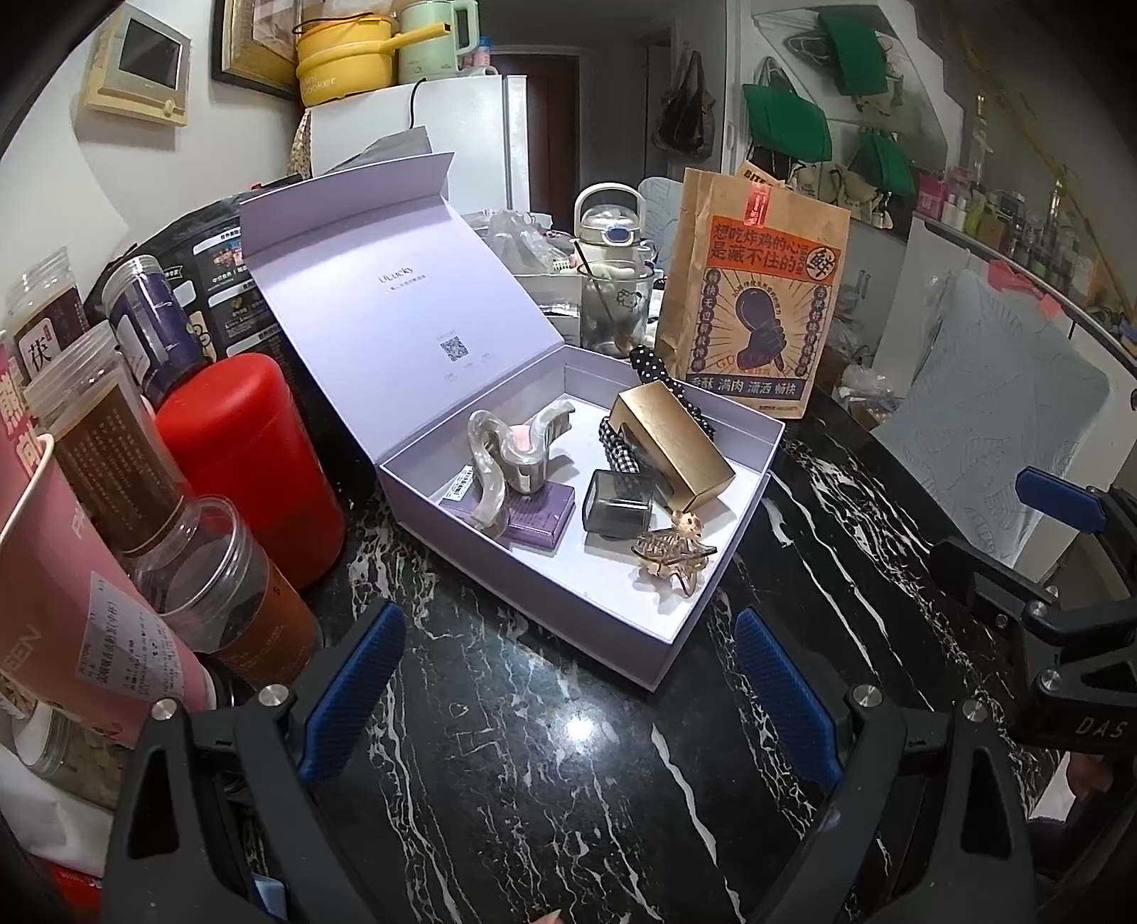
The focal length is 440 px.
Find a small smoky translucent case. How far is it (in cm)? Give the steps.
Pixel: (617, 502)
Opposite edges: (584, 500), (652, 511)
Size in pixels = √((652 - 584)² + (511 - 500)²) = 69 px
Actual size ≈ 4.5 cm
Distance from the camera = focal length × actual size / size in pixels = 440 × 4.5 / 69 = 28.7 cm
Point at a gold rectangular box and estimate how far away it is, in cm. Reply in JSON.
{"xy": [649, 415], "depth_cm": 31.9}
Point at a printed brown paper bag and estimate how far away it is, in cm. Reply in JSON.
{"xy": [760, 251], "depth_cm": 30.5}
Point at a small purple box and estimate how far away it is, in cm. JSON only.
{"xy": [539, 517], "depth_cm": 30.0}
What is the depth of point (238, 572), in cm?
16.6
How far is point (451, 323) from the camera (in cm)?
34.2
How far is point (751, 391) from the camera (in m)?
0.394
